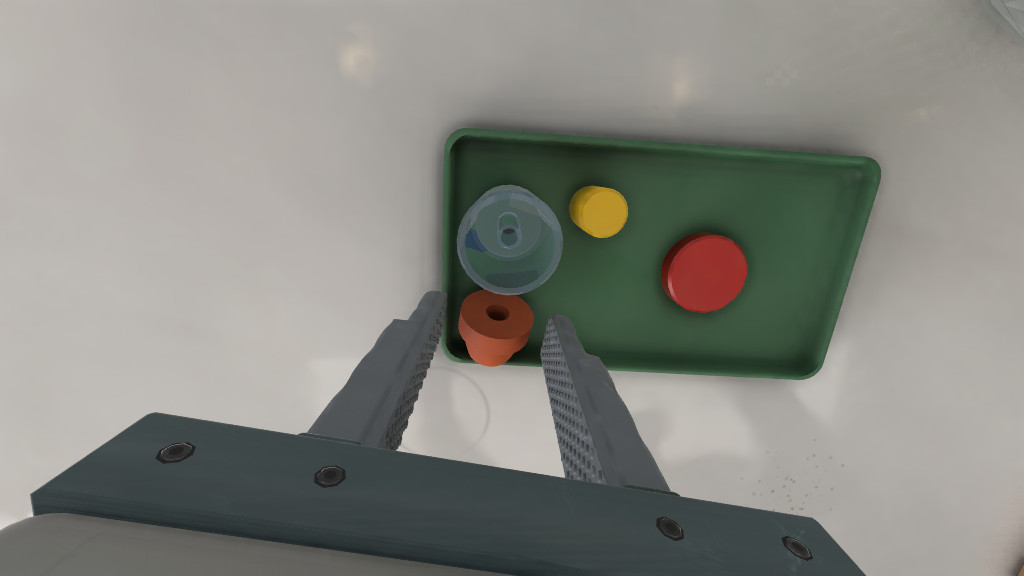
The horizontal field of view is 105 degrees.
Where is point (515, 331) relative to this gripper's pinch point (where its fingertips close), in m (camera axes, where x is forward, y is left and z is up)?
(0.000, -0.011, -0.004)

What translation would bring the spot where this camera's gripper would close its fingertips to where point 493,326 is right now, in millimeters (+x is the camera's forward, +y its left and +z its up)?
(-1, 1, -1)

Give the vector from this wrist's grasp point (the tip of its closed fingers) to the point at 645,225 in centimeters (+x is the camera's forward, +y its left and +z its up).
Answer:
(1.9, -8.5, 5.5)

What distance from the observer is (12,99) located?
20.7cm

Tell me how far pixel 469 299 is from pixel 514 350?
38mm

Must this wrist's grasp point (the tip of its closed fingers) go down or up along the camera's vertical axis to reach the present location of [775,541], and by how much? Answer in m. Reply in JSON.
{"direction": "down", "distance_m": 0.027}

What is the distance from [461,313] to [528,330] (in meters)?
0.036

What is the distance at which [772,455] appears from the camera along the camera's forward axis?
0.911ft

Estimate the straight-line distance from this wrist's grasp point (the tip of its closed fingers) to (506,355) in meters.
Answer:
0.023

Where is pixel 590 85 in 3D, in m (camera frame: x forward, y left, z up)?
(0.210, -0.041, 0.107)

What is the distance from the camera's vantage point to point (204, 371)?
25.2 cm

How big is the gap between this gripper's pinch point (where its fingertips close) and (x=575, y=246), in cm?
6.6

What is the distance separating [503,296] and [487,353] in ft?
0.120

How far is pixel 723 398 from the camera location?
0.264 m

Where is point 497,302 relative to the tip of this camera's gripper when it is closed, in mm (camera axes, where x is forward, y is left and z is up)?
(15, -1, 11)

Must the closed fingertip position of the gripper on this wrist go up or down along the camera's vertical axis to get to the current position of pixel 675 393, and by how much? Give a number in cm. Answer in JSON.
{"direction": "down", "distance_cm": 5.1}

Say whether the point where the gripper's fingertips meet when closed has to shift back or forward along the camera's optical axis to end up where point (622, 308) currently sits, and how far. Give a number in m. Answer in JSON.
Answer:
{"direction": "forward", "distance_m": 0.033}

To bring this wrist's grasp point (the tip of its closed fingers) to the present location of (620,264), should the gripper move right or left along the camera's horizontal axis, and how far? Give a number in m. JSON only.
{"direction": "right", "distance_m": 0.072}

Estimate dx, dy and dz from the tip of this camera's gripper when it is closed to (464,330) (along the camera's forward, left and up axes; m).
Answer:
(0.001, 0.016, -0.003)

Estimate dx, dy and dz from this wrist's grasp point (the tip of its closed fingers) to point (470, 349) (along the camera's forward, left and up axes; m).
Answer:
(0.013, 0.014, -0.015)
